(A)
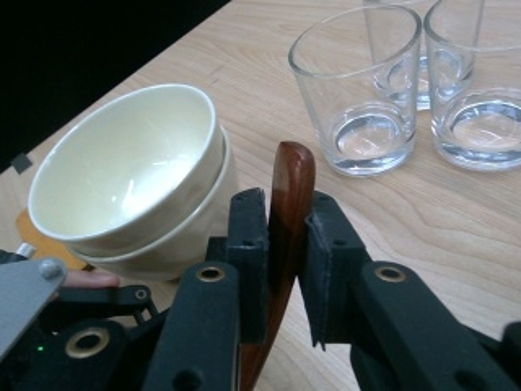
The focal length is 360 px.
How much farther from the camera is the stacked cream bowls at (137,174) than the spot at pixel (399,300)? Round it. Just about 0.20 m.
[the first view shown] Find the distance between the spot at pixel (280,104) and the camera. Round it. Roughly 0.33 m from the viewpoint.
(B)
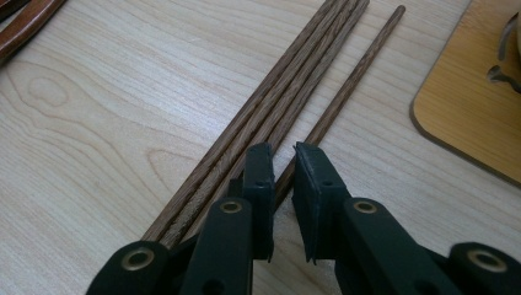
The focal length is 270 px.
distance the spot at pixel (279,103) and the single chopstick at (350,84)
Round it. Just about 0.04 m.
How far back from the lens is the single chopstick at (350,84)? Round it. About 0.13 m.
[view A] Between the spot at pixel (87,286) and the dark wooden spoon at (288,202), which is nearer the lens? Going with the dark wooden spoon at (288,202).
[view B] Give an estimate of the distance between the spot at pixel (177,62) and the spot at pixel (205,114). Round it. Estimated: 0.03 m.
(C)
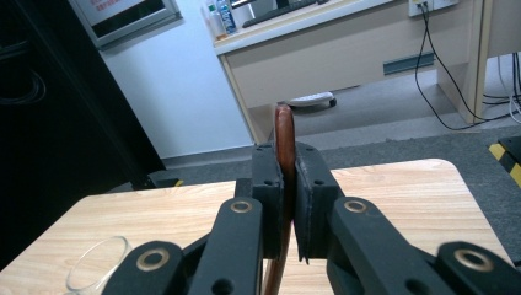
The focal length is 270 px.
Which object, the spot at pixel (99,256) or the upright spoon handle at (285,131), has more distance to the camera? Farther: the spot at pixel (99,256)
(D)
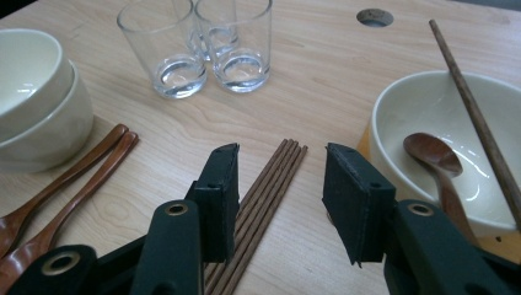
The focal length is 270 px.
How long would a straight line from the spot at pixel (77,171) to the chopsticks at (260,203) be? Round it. That's roughly 0.17 m.
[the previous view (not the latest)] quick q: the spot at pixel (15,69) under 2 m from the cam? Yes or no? yes
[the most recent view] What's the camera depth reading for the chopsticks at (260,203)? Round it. It's about 0.22 m away.
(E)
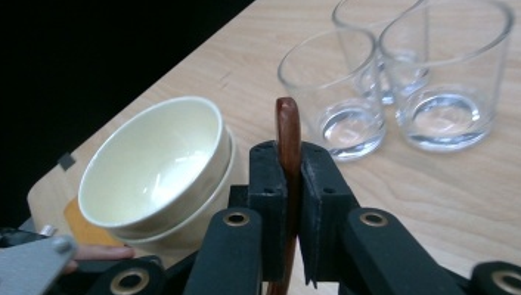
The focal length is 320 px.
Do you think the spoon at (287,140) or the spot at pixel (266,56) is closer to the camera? The spoon at (287,140) is nearer the lens.
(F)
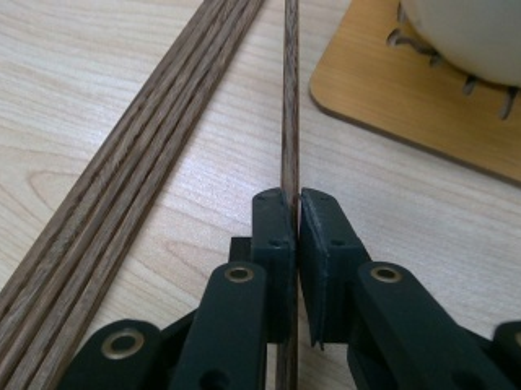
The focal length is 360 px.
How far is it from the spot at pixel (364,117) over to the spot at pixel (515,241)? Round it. That's roughly 0.07 m.
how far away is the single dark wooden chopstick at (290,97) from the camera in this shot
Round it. That's 0.13 m.
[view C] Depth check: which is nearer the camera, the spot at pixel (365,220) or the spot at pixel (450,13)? The spot at pixel (365,220) is nearer.
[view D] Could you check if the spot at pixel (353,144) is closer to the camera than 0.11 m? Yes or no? no
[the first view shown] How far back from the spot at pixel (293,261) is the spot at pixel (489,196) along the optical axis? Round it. The spot at pixel (489,196) is 0.12 m farther back.
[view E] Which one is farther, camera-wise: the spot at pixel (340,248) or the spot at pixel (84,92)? The spot at pixel (84,92) is farther.
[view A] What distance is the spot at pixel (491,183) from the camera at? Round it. About 0.21 m from the camera.
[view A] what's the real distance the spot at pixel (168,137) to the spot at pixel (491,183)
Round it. Estimated: 0.21 m.
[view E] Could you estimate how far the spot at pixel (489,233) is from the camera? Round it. Roughly 0.19 m from the viewpoint.
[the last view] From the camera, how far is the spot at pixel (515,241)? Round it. 0.12 m, roughly.
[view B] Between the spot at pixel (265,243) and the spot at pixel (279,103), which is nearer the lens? The spot at pixel (265,243), it seems.
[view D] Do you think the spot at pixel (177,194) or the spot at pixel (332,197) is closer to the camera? Pretty sure it's the spot at pixel (332,197).
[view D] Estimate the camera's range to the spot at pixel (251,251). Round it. It's about 0.20 m away.
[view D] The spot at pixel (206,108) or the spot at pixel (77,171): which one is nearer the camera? The spot at pixel (77,171) sits closer.
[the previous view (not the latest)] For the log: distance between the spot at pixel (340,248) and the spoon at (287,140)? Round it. 0.03 m
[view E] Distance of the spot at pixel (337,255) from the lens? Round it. That's 0.08 m.
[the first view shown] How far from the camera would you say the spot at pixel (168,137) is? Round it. 0.25 m or so.
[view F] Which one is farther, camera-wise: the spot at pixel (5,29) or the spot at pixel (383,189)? That would be the spot at pixel (5,29).
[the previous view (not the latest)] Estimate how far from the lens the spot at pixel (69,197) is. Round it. The spot at pixel (69,197) sits about 0.42 m away.
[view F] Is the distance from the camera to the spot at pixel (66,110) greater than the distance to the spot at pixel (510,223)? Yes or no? yes
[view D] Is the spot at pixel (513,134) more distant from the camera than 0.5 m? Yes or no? no
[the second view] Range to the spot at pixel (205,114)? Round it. The depth is 0.13 m.
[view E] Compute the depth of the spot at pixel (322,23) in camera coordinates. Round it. It's roughly 0.45 m from the lens.
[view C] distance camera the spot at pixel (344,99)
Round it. 1.96 m.
